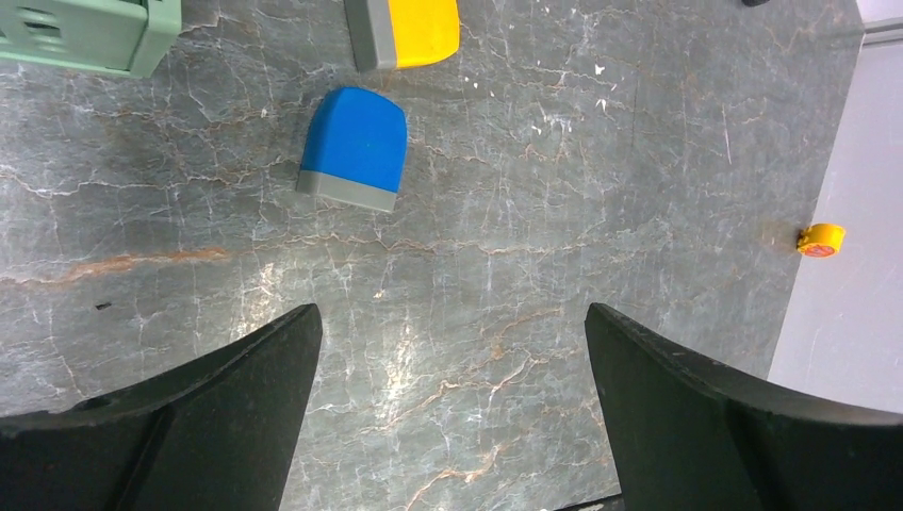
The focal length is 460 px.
In the camera's frame, with x right, y down, z forward, what is the (x, y, z) position of the blue eraser in centimeters? Answer: (-4.6, -4.8, 20.5)
